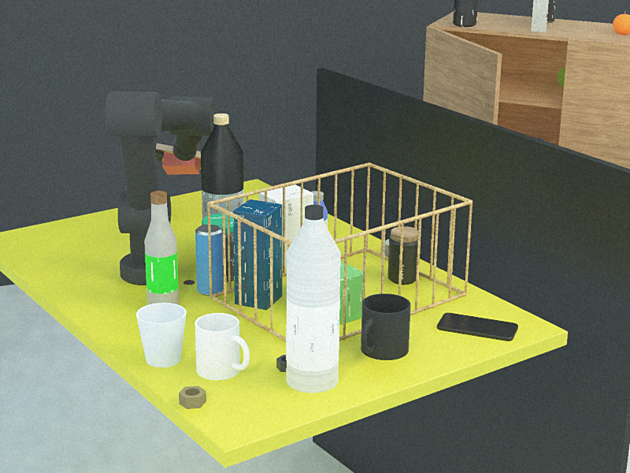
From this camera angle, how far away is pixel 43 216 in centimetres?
437.6

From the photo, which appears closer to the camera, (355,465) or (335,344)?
(335,344)

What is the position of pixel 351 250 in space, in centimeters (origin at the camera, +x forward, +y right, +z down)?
(248.1, 7.8, 2.9)

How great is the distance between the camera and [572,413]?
2.468 m

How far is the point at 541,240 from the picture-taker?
2.438 metres

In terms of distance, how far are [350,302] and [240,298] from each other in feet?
0.684

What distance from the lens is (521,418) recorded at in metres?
2.606

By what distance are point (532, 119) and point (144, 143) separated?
6.851ft

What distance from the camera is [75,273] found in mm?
2388

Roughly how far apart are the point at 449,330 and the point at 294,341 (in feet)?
1.214

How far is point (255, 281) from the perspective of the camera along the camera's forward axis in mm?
2134

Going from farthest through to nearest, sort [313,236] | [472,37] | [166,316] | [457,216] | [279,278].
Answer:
[472,37] > [457,216] > [279,278] > [166,316] > [313,236]

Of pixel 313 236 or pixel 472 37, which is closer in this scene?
pixel 313 236

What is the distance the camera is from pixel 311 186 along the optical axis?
15.607ft

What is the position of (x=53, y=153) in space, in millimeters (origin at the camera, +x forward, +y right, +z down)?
(4307, -970, -309)

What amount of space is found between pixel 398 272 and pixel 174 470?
3.975ft

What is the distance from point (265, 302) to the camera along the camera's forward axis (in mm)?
2222
